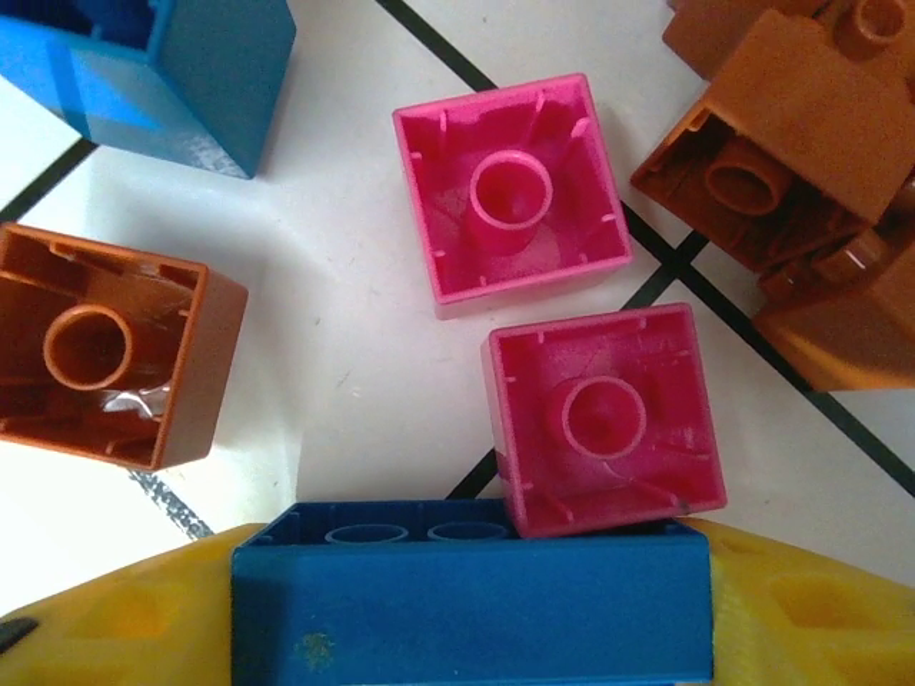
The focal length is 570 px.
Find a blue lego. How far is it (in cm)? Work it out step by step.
Location: (421, 592)
Endpoints: (233, 593), (709, 591)
Span in pixels = √((709 - 233)² + (593 - 591)²) = 476 px
True span ≈ 6.5 cm
Distance from the camera = focal length · true span / span in pixels = 570 · 6.5 / 476 = 7.8 cm
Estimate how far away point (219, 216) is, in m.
0.109
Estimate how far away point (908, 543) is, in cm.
10.9
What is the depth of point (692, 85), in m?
0.115
